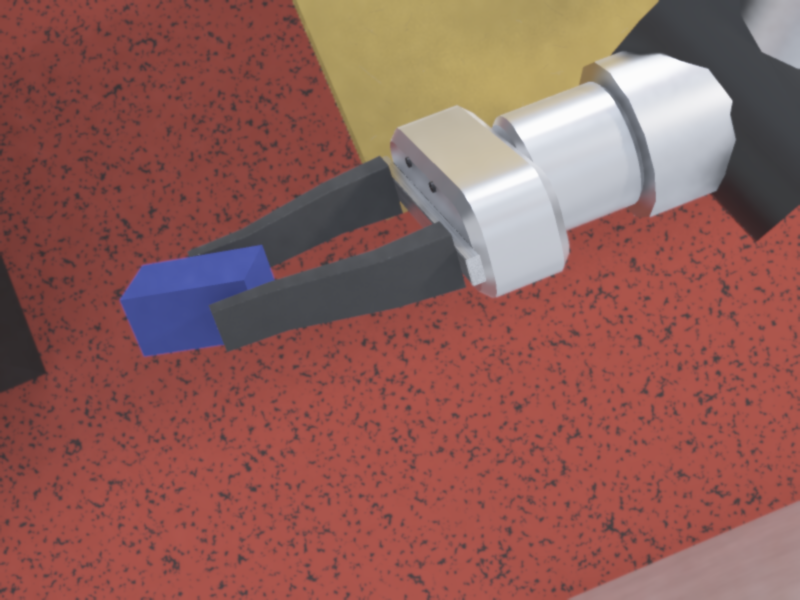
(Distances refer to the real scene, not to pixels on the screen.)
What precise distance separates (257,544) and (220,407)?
0.159 meters

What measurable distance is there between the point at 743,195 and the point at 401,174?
15.1 centimetres

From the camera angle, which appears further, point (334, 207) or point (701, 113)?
point (334, 207)

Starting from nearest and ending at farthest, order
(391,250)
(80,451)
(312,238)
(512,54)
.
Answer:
1. (391,250)
2. (312,238)
3. (512,54)
4. (80,451)

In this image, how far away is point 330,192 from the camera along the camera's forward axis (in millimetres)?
594

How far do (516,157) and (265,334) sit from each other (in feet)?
0.408

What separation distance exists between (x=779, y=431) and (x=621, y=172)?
97.5 cm

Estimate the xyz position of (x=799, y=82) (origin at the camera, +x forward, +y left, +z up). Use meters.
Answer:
(0.546, -0.165, 0.090)

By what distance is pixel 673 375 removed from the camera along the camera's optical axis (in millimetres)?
1470

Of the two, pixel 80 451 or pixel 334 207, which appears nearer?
pixel 334 207

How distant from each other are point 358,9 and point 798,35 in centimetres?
27.6

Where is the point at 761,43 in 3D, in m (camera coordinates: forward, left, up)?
(0.548, -0.150, 0.106)

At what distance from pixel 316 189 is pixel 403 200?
0.040 meters

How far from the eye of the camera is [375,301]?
0.528 metres

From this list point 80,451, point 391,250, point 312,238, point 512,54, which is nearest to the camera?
point 391,250

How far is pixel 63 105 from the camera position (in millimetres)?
1550

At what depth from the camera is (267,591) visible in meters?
1.466

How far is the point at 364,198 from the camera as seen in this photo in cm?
60.0

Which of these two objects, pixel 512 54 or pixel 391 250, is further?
pixel 512 54

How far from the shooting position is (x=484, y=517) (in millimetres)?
1463

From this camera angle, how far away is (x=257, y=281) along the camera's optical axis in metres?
0.545

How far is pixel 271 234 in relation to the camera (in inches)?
23.05

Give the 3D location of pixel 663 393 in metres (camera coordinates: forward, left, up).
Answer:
(1.469, -0.293, -0.104)
